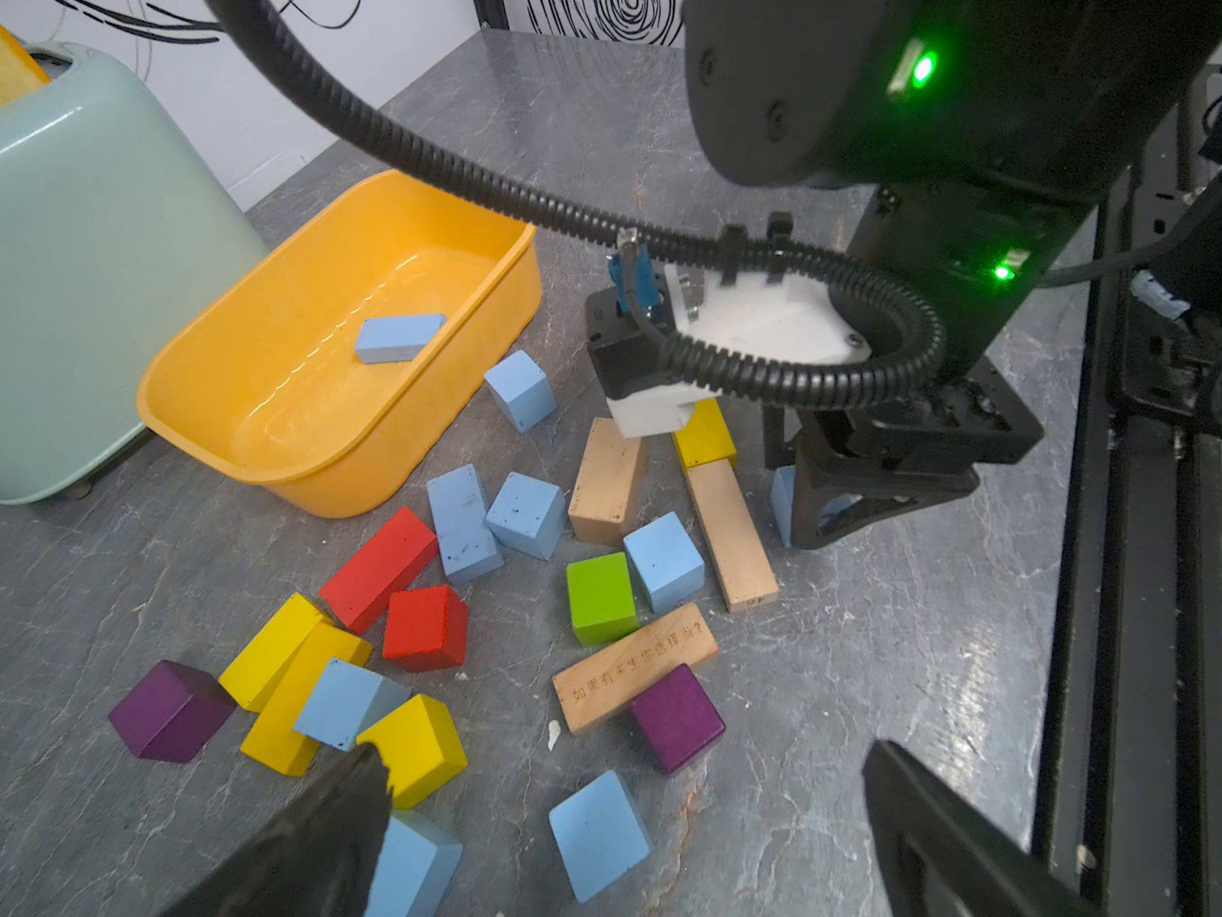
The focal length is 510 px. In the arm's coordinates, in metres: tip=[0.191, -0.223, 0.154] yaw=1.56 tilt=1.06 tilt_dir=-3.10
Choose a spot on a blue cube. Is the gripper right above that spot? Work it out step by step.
Blue cube: pixel (529, 510)
Spot straight below the gripper: (658, 793)
Offset right in the picture: about -0.061 m
Offset up in the picture: about 0.115 m
Picture right, in the arm's axes = (cos(yaw), sin(yaw)) = (cos(1.56), sin(1.56)) = (0.011, 1.000)
Picture up, in the arm's axes = (-sin(yaw), cos(yaw)) = (-1.000, 0.011)
Move = offset right * picture right + offset up * picture up = -0.061 * (0.011, 1.000) + 0.115 * (-1.000, 0.011) = (-0.116, -0.060) m
Target = tip + move = (0.191, -0.223) + (-0.116, -0.060) = (0.075, -0.283) m
Distance to move = sqrt((-0.116)^2 + (-0.060)^2) = 0.131 m
Lined up (within 0.02 m)? 0.131 >= 0.02, so no
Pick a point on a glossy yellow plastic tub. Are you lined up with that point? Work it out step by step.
Glossy yellow plastic tub: pixel (259, 393)
Spot straight below the gripper: (658, 793)
Offset right in the picture: about -0.267 m
Offset up in the picture: about 0.223 m
Picture right, in the arm's axes = (cos(yaw), sin(yaw)) = (cos(1.56), sin(1.56)) = (0.011, 1.000)
Picture up, in the arm's axes = (-sin(yaw), cos(yaw)) = (-1.000, 0.011)
Move = offset right * picture right + offset up * picture up = -0.267 * (0.011, 1.000) + 0.223 * (-1.000, 0.011) = (-0.226, -0.265) m
Target = tip + move = (0.191, -0.223) + (-0.226, -0.265) = (-0.035, -0.488) m
Distance to move = sqrt((-0.226)^2 + (-0.265)^2) = 0.348 m
Lined up (within 0.02 m)? 0.348 >= 0.02, so no
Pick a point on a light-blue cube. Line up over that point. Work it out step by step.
Light-blue cube: pixel (595, 819)
Spot straight below the gripper: (658, 793)
Offset right in the picture: about -0.023 m
Offset up in the picture: about -0.009 m
Picture right, in the arm's axes = (cos(yaw), sin(yaw)) = (cos(1.56), sin(1.56)) = (0.011, 1.000)
Picture up, in the arm's axes = (-sin(yaw), cos(yaw)) = (-1.000, 0.011)
Move = offset right * picture right + offset up * picture up = -0.023 * (0.011, 1.000) + (-0.009) * (-1.000, 0.011) = (0.009, -0.023) m
Target = tip + move = (0.191, -0.223) + (0.009, -0.023) = (0.200, -0.246) m
Distance to move = sqrt(0.009^2 + (-0.023)^2) = 0.025 m
Lined up before moving (within 0.02 m)? 0.025 >= 0.02, so no
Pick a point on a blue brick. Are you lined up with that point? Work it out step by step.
Blue brick: pixel (518, 387)
Spot straight below the gripper: (658, 793)
Offset right in the picture: about -0.075 m
Offset up in the picture: about 0.195 m
Picture right, in the arm's axes = (cos(yaw), sin(yaw)) = (cos(1.56), sin(1.56)) = (0.011, 1.000)
Picture up, in the arm's axes = (-sin(yaw), cos(yaw)) = (-1.000, 0.011)
Move = offset right * picture right + offset up * picture up = -0.075 * (0.011, 1.000) + 0.195 * (-1.000, 0.011) = (-0.196, -0.073) m
Target = tip + move = (0.191, -0.223) + (-0.196, -0.073) = (-0.005, -0.296) m
Distance to move = sqrt((-0.196)^2 + (-0.073)^2) = 0.209 m
Lined up (within 0.02 m)? 0.209 >= 0.02, so no
